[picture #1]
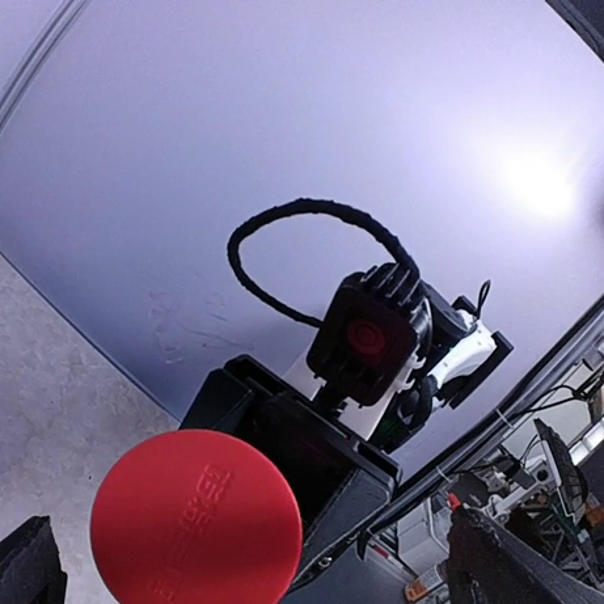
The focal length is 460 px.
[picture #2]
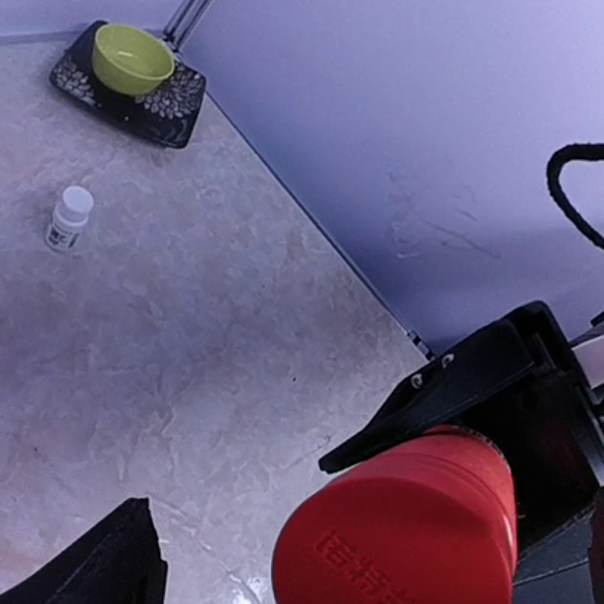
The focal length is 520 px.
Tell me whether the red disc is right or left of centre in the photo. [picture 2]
right
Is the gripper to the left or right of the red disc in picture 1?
right
